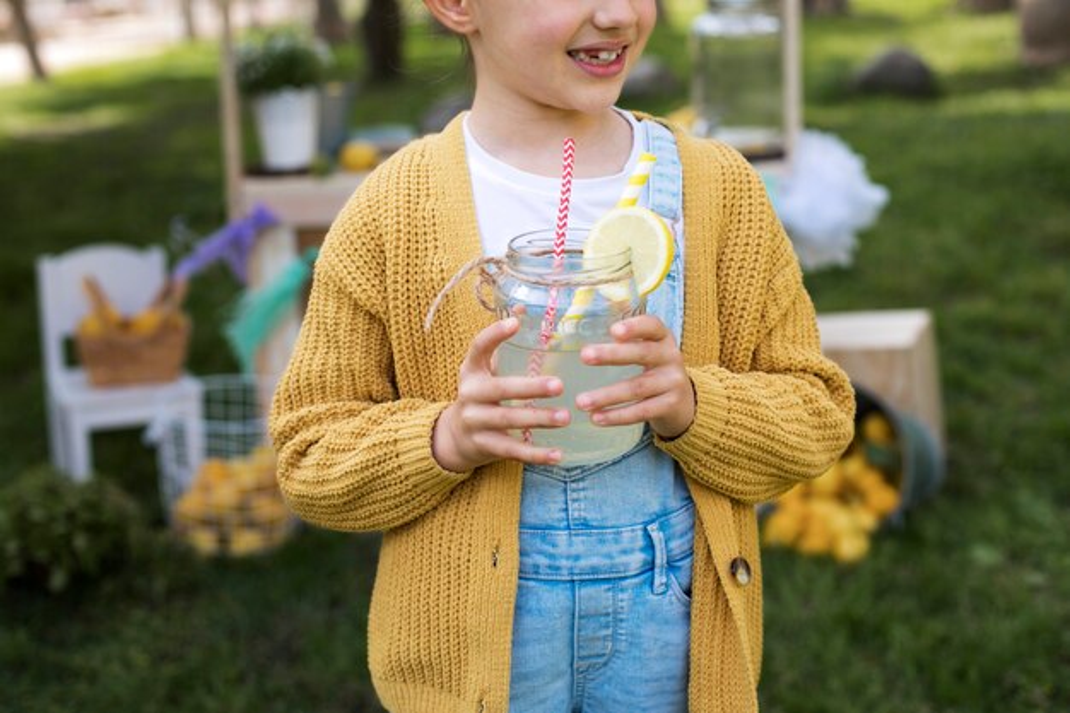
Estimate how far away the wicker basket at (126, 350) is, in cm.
449.2
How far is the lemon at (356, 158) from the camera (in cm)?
442.2
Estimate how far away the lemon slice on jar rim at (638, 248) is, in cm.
145.7
